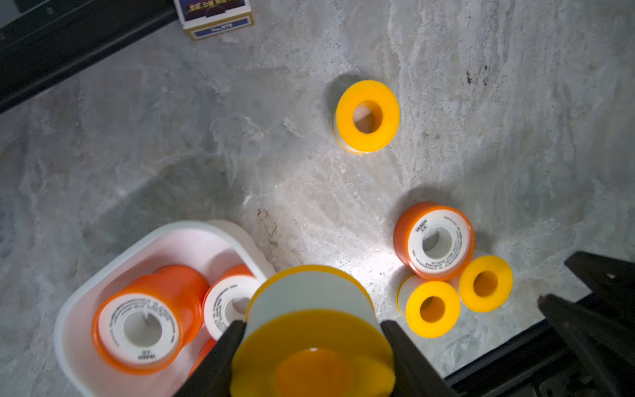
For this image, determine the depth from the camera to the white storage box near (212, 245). roughly 22.6cm
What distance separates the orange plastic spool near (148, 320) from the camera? roughly 18.3cm
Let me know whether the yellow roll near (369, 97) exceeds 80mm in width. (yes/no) no
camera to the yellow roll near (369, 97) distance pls roughly 19.9cm
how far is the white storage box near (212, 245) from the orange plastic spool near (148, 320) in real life roughly 7.4cm
